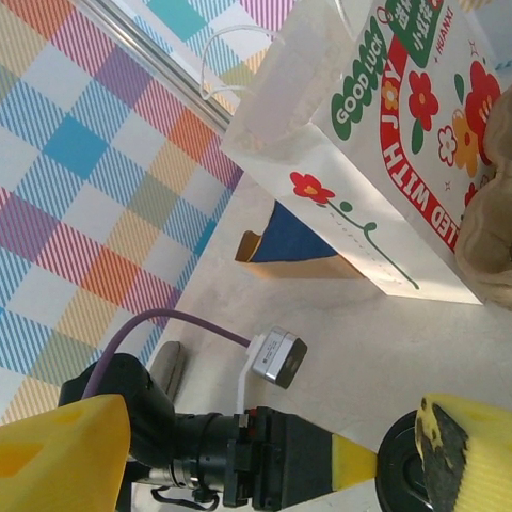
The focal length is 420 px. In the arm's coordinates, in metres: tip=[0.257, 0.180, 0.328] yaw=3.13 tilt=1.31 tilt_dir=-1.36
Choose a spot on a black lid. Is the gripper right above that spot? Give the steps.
Black lid: pixel (401, 491)
Going straight down, the gripper lands: right of the image
Gap right in the image ≈ -0.069 m
Gap up in the image ≈ 0.039 m
Image right, in the arm's axes = (cos(yaw), sin(yaw)) = (cos(3.13), sin(3.13)) = (-1.000, 0.012)
Image up, in the arm's axes = (-sin(yaw), cos(yaw)) = (-0.012, -1.000)
Move = gap right × image right + gap up × image up = -0.069 × (-1.000, 0.012) + 0.039 × (-0.012, -1.000) = (0.069, -0.040) m
New position = tip + move = (0.257, 0.180) + (0.069, -0.040) = (0.326, 0.140) m
Length of the move = √(0.069² + (-0.040)²) = 0.080 m
Lined up (within 0.02 m)? 0.080 ≥ 0.02, so no
